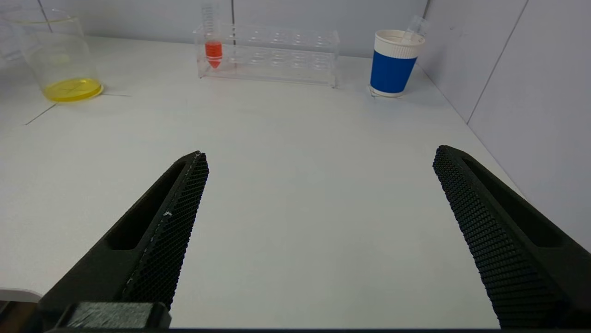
1. Hey, how wide's the blue paper cup?
6.4 cm
2. Figure out the length of the blue paper cup.
11.0 cm
3. What distance is the blue paper cup from the camera at?
45.2 cm
